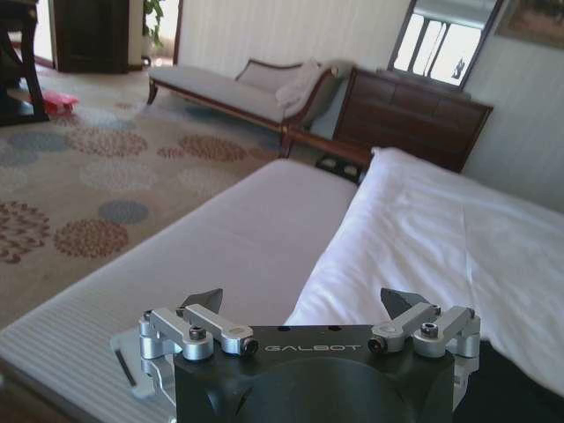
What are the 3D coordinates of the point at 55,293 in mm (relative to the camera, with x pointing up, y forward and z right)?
(-282, 1251, -828)

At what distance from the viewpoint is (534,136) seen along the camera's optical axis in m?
3.03

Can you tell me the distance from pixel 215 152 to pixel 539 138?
2.82 metres

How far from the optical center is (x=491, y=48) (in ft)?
9.58

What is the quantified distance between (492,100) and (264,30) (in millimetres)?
2285

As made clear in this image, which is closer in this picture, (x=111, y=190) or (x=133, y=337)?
(x=133, y=337)

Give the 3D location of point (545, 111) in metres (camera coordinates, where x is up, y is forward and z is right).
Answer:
(0.897, 2.939, 2.240)

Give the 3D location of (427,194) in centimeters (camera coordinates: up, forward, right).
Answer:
(8.0, 125.0, 52.3)

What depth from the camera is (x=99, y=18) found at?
3946 mm

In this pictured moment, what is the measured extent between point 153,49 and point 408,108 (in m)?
3.93

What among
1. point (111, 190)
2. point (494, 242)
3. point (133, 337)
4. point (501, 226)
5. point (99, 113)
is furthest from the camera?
point (99, 113)

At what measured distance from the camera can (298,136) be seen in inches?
70.30

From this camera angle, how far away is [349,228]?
96.5cm

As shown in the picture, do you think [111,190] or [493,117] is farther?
[493,117]

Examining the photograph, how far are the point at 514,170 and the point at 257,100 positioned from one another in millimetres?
2451

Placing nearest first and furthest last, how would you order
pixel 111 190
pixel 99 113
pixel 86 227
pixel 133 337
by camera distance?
pixel 133 337, pixel 86 227, pixel 111 190, pixel 99 113

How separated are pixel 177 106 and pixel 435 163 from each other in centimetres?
267.0

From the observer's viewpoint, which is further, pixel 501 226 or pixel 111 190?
pixel 111 190

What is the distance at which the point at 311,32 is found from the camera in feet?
11.16

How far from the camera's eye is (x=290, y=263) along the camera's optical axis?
99.7 cm

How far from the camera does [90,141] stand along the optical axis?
245.2 cm

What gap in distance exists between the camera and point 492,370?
1.829 ft

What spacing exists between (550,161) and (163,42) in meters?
4.87
